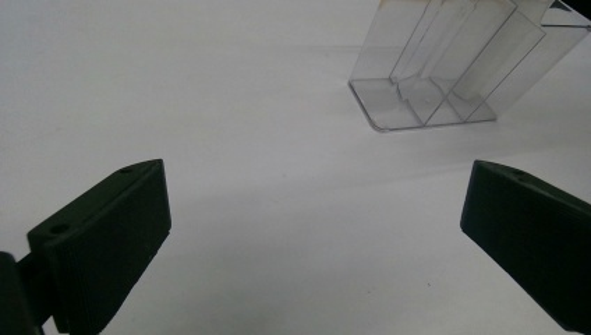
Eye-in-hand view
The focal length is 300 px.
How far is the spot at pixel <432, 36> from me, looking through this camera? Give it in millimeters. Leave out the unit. 173
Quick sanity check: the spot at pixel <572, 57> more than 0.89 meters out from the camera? No
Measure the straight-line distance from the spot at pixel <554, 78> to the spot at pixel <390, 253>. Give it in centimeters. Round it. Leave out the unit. 32
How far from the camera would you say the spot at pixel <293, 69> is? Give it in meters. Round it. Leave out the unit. 0.25
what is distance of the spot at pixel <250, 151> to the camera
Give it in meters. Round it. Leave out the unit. 0.19
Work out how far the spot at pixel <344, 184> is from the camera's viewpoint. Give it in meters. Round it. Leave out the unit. 0.19
